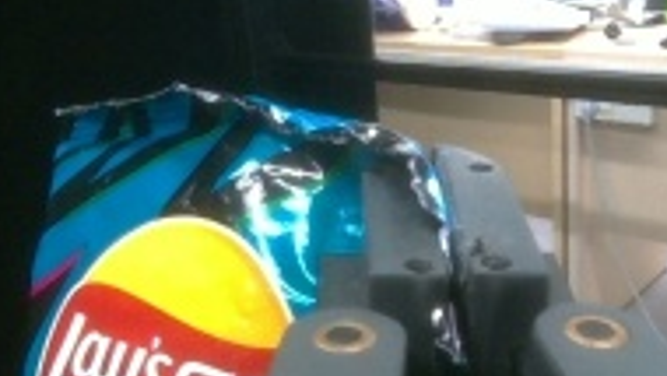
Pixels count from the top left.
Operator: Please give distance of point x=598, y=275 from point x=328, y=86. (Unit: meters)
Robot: I'd say 0.830 m.
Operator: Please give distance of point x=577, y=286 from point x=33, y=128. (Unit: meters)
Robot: I'd say 1.199 m.
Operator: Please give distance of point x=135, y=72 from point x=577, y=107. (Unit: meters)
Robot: I'd say 0.911 m.
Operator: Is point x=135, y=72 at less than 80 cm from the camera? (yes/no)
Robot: no
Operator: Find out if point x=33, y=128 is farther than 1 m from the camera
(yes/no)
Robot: yes
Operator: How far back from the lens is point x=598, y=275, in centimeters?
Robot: About 179.6 cm.
